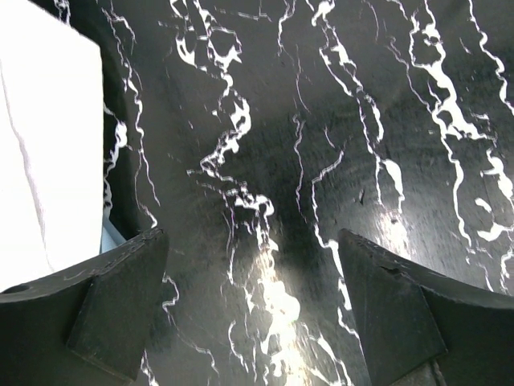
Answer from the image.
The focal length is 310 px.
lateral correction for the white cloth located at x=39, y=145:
left
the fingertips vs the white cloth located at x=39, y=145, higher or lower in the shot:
lower
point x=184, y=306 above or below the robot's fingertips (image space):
below
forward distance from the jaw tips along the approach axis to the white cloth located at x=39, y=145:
0.088 m
